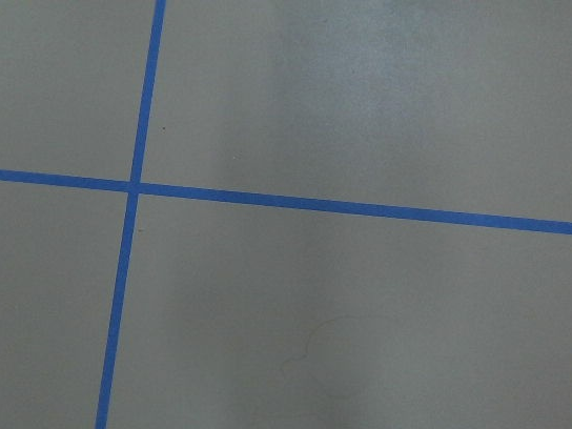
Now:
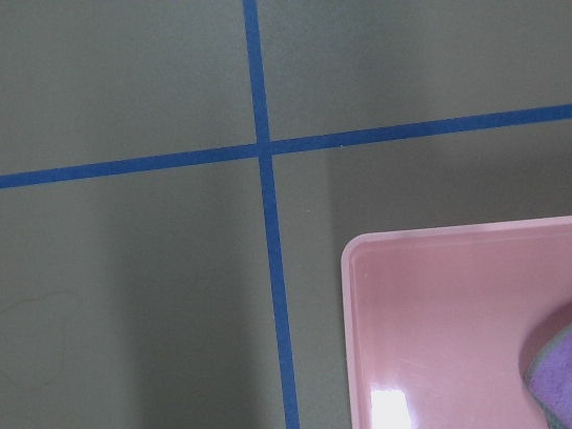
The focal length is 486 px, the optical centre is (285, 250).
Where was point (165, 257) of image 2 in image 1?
[488, 307]
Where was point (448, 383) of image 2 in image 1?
out of view
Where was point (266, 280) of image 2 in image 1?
out of view
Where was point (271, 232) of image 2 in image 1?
out of view
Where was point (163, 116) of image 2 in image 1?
[512, 182]
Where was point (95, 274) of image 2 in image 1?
[418, 308]
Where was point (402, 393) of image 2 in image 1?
out of view
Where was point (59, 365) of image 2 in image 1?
[366, 382]
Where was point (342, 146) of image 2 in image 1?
out of view
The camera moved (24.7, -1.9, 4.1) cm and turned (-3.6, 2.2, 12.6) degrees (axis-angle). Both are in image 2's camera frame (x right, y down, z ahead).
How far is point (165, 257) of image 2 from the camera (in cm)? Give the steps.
Same point in image 1: (488, 307)
Lens distortion: small
With the camera's turn undone = (488, 307) rotated by (3.6, -2.2, -12.6) degrees = (470, 233)
Shift in x = 470 - 165 = 305 px
Pixels from centre = 470 - 285 = 185 px
Depth = (focal length × move right - pixels from centre × move ahead) / shift = (486 × 24.7 - 185 × 4.1) / 305 = (12004.2 - 758.5) / 305 = 11245.7 / 305 = 36.9 cm
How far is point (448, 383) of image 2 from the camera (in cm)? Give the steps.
Same point in image 1: out of view, so can't triangulate
Depth by eye ≈ 35.3 cm
